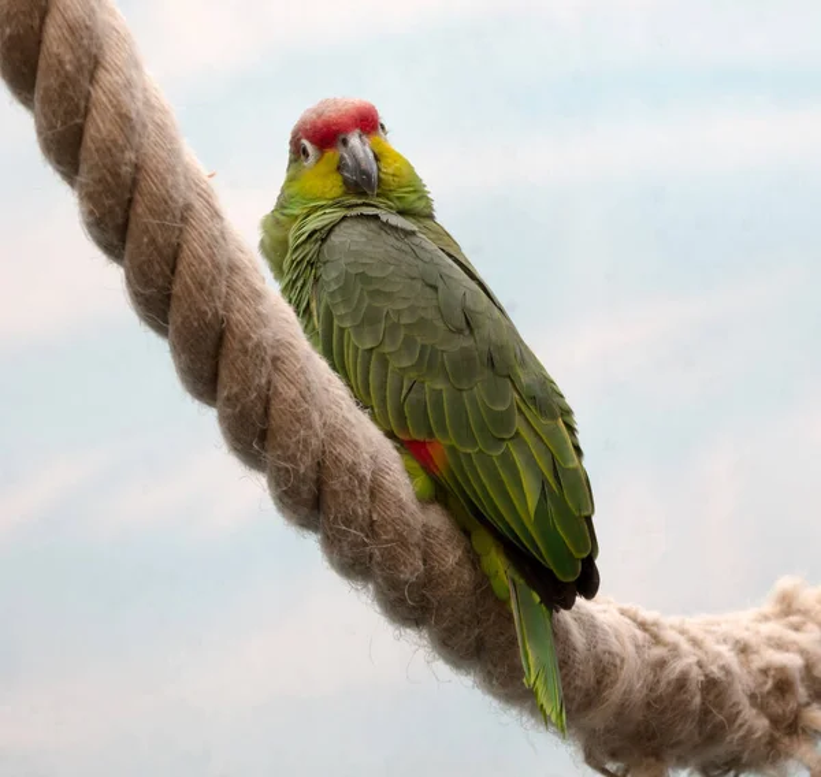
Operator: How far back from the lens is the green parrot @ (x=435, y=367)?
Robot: 83.3 cm
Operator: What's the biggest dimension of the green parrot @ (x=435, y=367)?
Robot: 32.0 cm
